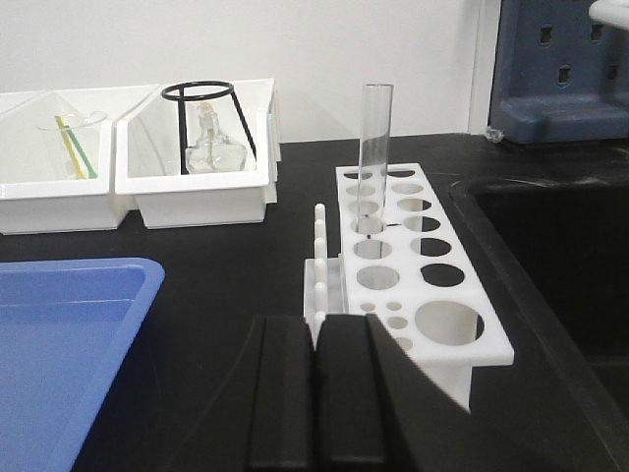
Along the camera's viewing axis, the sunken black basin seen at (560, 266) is 0.62 m out.
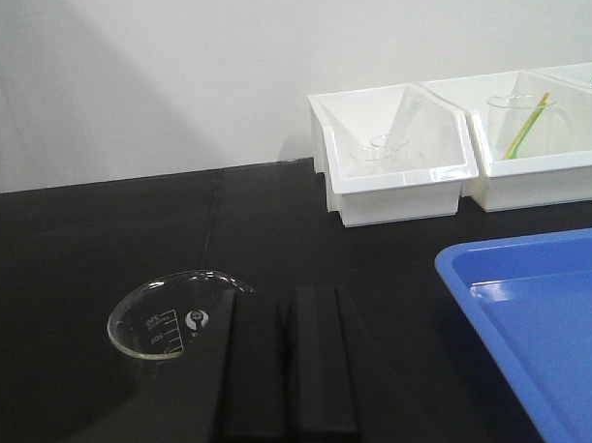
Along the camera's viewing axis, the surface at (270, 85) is 0.73 m out.
